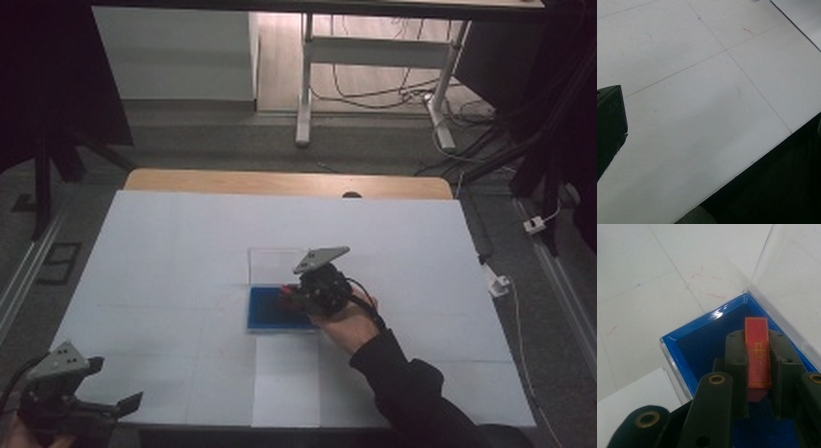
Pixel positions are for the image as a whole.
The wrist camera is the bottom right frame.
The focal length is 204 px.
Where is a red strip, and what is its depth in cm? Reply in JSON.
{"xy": [757, 356], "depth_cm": 9.1}
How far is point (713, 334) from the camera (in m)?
0.161
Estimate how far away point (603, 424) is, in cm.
14.6
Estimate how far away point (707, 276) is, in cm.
21.3
